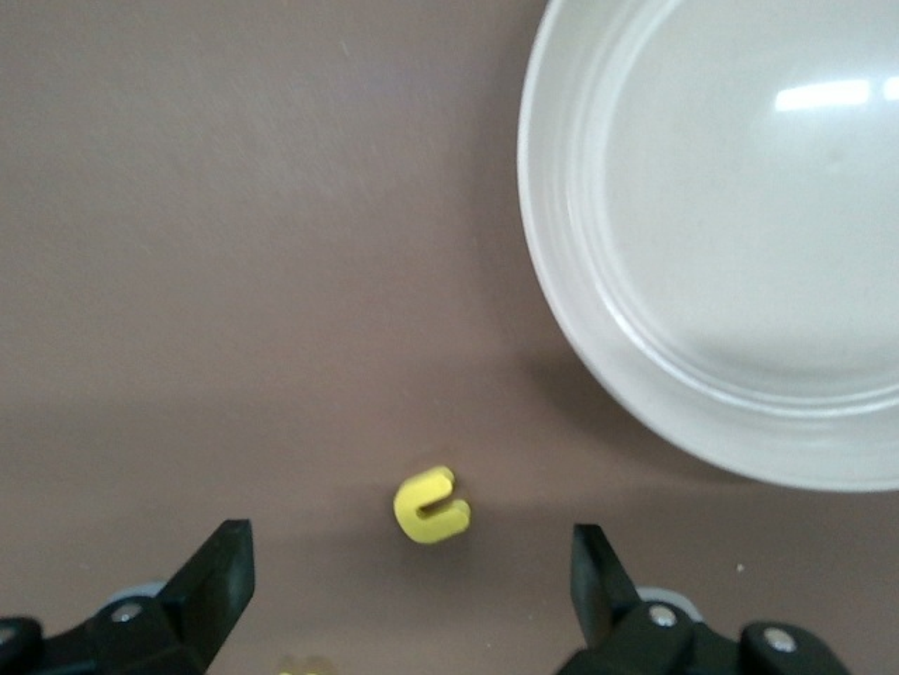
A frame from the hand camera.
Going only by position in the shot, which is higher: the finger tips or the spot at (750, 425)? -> the spot at (750, 425)
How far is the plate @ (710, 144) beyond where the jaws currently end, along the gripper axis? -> about 2.3 cm
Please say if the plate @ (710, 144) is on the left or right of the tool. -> right
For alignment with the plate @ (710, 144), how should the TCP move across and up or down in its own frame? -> right by 9.4 cm, up by 12.1 cm
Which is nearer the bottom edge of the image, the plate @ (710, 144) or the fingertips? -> the fingertips
